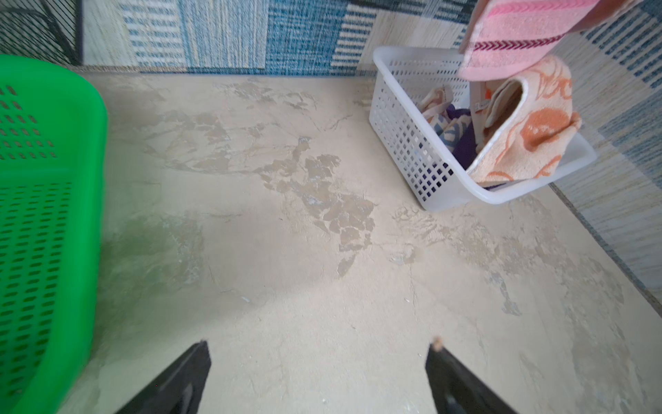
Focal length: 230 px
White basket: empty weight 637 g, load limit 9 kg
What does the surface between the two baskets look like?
It is pale, with irregular brownish worn or stained patches.
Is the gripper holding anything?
No, its two dark fingers are apart with nothing between them.
Relative to the gripper's current aim, how far over and up or down is the dark purple towel seen at (464, 143)?
right: 21.2 centimetres, then up: 0.8 centimetres
depth of the dark purple towel seen at (464, 143)
32.7 centimetres
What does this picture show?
A robot or hand-held gripper's view of a worn, pale surface with a green basket on the left and a white basket of cloths at the upper right, where a pink cloth also hangs into view.
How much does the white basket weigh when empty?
The white basket weighs 637 g when empty.
